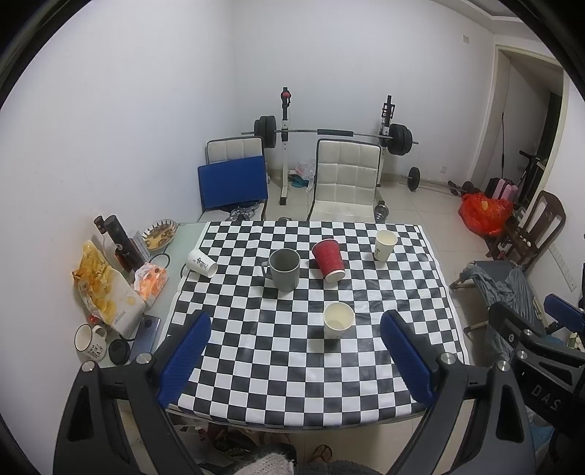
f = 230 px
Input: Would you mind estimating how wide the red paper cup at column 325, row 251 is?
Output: It measures about 7.4 cm.
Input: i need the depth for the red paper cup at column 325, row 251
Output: 66.3 cm.
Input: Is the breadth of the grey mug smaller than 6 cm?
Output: No
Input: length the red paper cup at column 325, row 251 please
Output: Probably 12.9 cm.
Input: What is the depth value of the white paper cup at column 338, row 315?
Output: Close to 51.3 cm.
